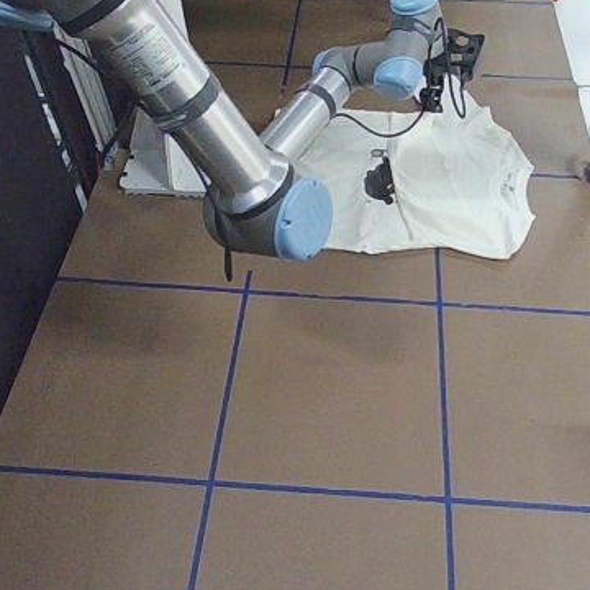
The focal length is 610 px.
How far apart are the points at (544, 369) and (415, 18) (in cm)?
66.8
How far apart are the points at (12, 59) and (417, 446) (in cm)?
101.0
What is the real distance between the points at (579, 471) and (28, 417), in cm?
97.3
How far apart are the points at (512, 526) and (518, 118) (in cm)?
106.2
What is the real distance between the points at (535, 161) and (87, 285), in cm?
108.2
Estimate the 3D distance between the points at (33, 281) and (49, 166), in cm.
24.8
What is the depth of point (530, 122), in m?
1.578
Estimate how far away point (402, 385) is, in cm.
112.9
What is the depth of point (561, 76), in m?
1.699
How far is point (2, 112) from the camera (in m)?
1.083
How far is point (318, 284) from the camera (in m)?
1.264
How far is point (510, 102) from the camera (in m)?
1.627
